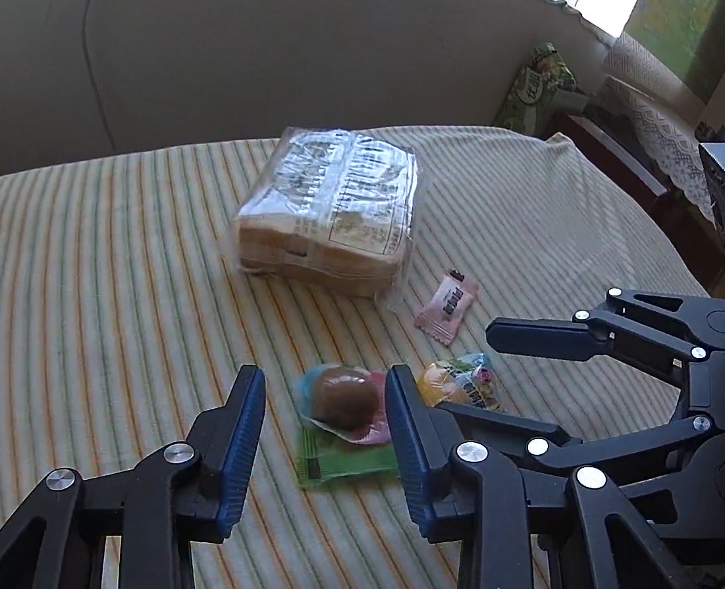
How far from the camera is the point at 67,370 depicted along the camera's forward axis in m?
0.14

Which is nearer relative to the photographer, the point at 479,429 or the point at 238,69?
the point at 479,429

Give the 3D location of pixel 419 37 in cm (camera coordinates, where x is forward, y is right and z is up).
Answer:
(63.0, 11.5, 46.5)

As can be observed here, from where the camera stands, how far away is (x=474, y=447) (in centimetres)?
8.2

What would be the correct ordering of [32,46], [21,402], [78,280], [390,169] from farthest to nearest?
[32,46]
[390,169]
[78,280]
[21,402]

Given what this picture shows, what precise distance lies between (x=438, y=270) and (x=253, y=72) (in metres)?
0.49

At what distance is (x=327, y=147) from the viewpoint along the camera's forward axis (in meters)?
0.23

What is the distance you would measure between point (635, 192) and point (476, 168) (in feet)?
2.12

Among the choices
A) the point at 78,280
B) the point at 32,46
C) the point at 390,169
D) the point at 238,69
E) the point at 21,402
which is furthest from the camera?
the point at 238,69

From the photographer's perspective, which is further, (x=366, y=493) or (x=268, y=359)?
(x=268, y=359)

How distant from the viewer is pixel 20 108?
0.37m

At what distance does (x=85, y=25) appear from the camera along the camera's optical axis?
0.35 metres

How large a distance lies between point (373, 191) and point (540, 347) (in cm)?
11.3

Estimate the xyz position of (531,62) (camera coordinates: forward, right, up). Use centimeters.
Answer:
(78.5, 41.2, 53.5)

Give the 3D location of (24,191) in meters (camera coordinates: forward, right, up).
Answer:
(0.179, -0.207, 0.061)

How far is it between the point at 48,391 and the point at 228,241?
0.12m

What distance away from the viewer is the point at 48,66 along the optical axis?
1.168 ft

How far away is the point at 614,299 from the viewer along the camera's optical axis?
171mm

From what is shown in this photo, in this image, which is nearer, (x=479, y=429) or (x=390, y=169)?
(x=479, y=429)

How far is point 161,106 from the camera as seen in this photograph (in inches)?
19.73

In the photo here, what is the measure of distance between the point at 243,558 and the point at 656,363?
17.0 cm

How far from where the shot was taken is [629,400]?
0.687ft

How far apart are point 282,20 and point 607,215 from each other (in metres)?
0.51
